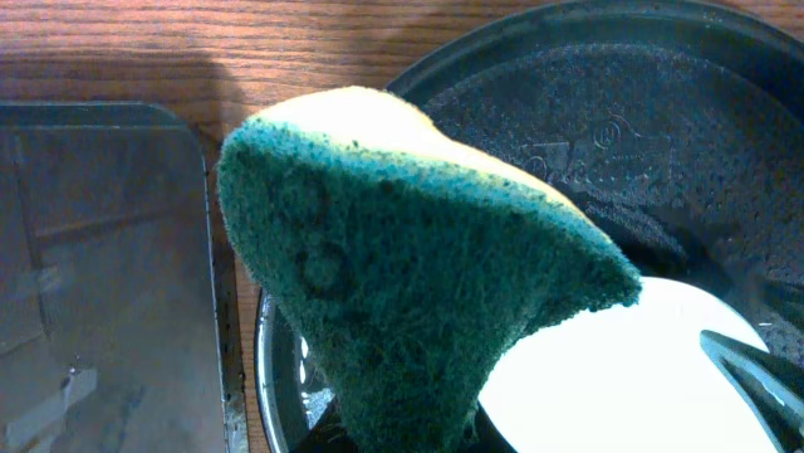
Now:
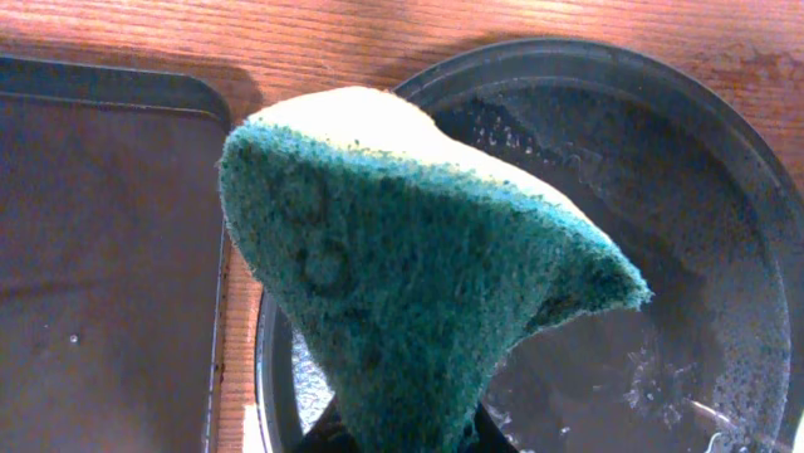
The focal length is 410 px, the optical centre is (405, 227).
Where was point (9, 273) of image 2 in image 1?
[34, 301]
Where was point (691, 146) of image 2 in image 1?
[784, 109]
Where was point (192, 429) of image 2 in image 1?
[223, 430]
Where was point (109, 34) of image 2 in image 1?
[68, 37]
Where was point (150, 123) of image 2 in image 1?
[130, 141]
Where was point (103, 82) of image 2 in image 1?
[72, 100]
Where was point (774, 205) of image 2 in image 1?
out of view
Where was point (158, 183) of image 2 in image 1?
[151, 205]
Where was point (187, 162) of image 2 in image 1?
[176, 181]
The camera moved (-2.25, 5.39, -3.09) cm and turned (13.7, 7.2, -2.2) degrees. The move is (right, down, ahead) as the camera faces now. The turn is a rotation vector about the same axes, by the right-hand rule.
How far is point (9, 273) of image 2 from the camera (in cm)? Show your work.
Match in image 1: (34, 301)
Lens distortion: small
Without the rotation = (34, 301) rotated by (-13.7, -7.2, 2.2) degrees = (-115, 409)
Disparity in y = 409 − 273 = 136 px
Pixels from centre = 409 − 227 = 182 px
Depth = (focal length × move down − pixels from centre × move ahead) ÷ disparity = (410 × 5.39 − 182 × (-3.09)) ÷ 136 = (2209.9 − (-562.38)) ÷ 136 = 2772.28 ÷ 136 = 20.4 cm
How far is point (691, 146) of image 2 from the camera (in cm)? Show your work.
Match in image 1: (784, 109)
Lens distortion: small
Without the rotation = (784, 109) rotated by (-13.7, -7.2, 2.2) degrees = (690, 228)
Disparity in y = 228 − 146 = 82 px
Pixels from centre = 228 − 227 = 1 px
Depth = (focal length × move down − pixels from centre × move ahead) ÷ disparity = (410 × 5.39 − 1 × (-3.09)) ÷ 82 = (2209.9 − (-3.09)) ÷ 82 = 2212.99 ÷ 82 = 27.0 cm
